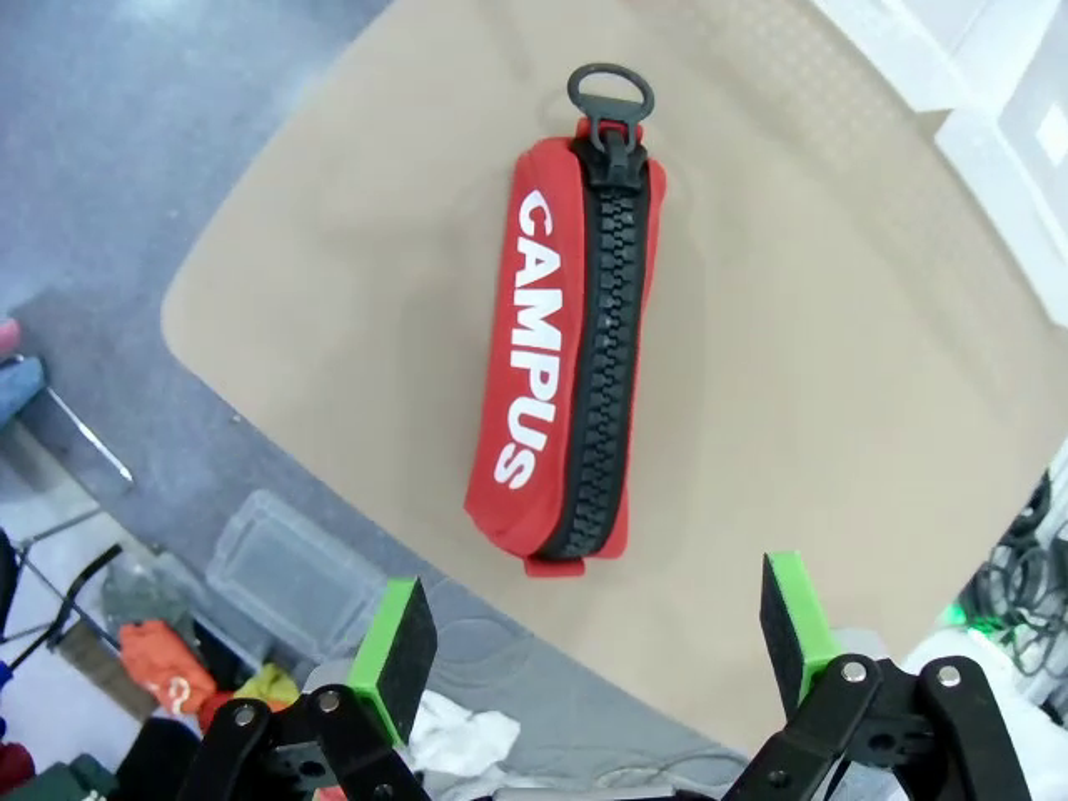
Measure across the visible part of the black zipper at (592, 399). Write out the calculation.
Actual size ~ 17.4 cm
Edge pixels: (579, 555), (613, 153)
Apparent size = sqrt((613 - 579)**2 + (555 - 153)**2) = 403 px
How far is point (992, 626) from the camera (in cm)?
54.0
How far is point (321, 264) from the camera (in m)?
0.32
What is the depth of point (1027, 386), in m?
0.37
